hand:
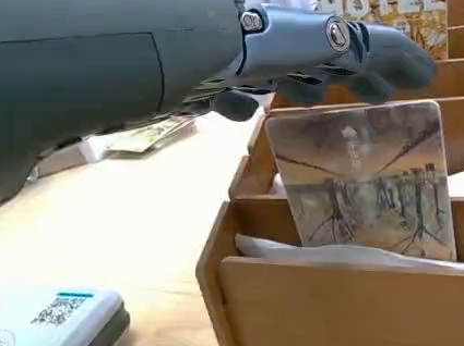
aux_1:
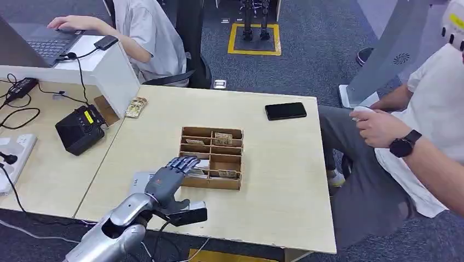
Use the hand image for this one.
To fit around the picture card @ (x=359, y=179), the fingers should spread 52 millimetres.
